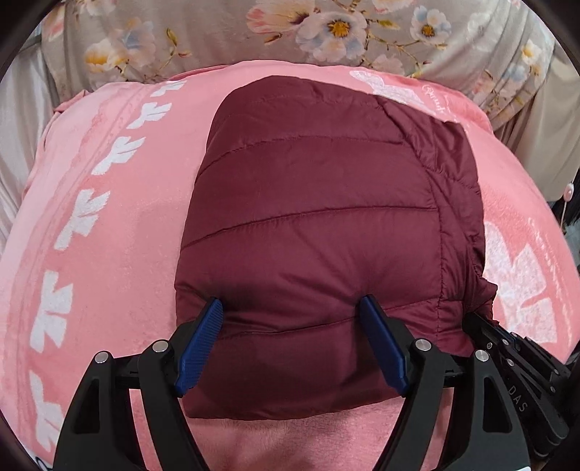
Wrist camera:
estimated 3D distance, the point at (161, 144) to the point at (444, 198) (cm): 39.6
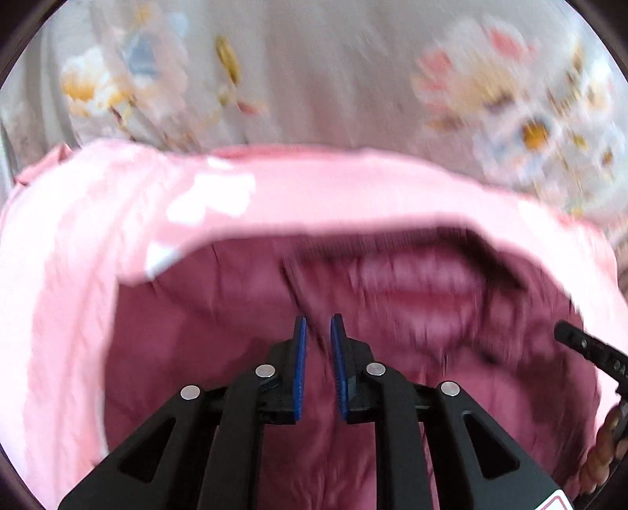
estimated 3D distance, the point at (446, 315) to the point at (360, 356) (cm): 14.7
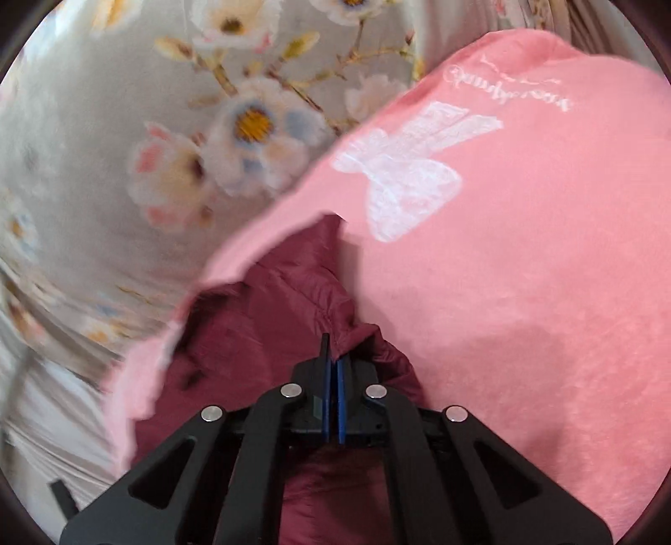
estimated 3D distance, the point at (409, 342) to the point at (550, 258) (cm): 10.8
